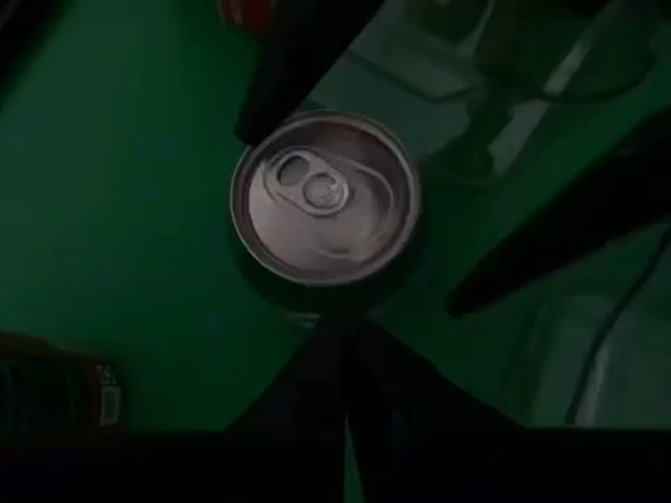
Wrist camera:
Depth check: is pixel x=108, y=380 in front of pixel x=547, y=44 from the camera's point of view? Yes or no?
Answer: Yes
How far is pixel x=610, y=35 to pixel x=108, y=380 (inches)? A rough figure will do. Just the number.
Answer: 14
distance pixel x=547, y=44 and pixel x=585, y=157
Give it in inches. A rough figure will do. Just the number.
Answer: 3
